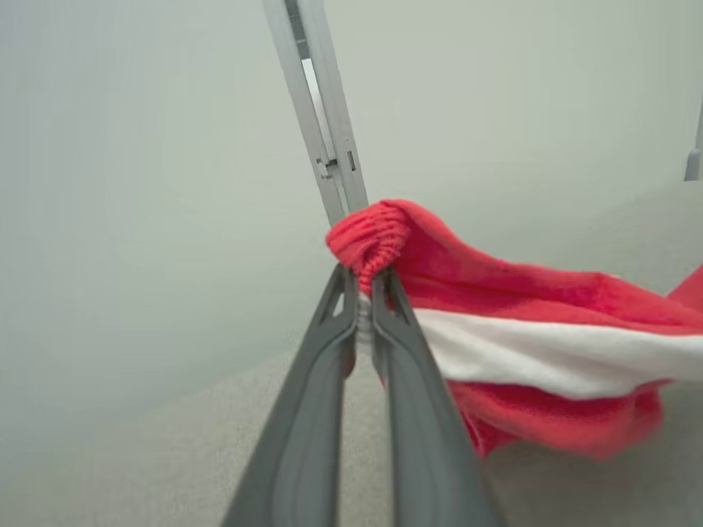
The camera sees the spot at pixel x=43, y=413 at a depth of 61.3 cm.
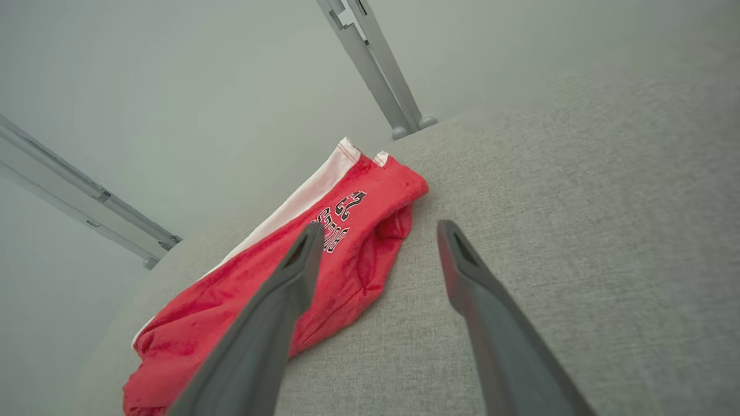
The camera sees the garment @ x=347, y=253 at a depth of 19.2 cm.
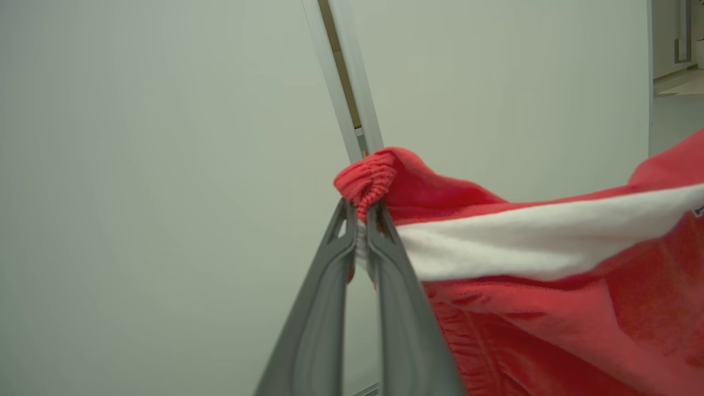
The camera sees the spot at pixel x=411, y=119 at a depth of 61.5 cm.
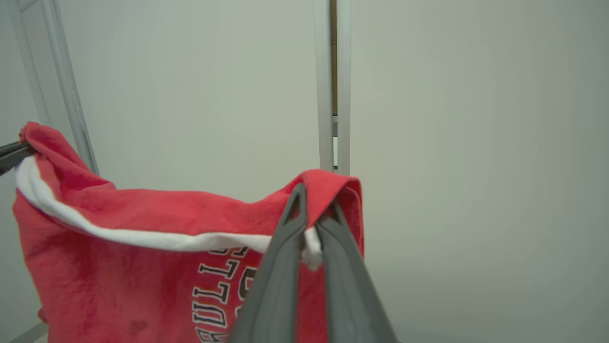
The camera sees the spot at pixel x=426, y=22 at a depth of 49.3 cm.
